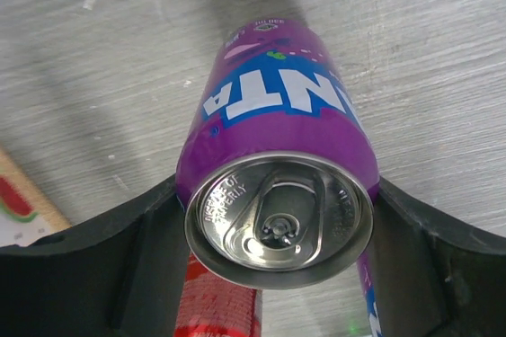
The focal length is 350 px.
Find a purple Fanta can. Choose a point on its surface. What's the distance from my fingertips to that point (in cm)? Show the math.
Where the fingertips would meet: pixel (277, 174), depth ≈ 14.9 cm
Purple Fanta can: pixel (279, 174), depth ≈ 9.2 cm
Forward = object depth - fingertip depth = 9.2 - 14.9 = -5.7 cm
Right of the fingertips ≈ 0.1 cm
Down from the fingertips ≈ -0.7 cm
Total distance = √(forward² + right² + down²) = √((-5.7)² + 0.1² + (-0.7)²) = 5.7 cm
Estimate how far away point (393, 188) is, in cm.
11.5
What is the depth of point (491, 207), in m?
0.291
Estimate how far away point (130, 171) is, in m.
0.266
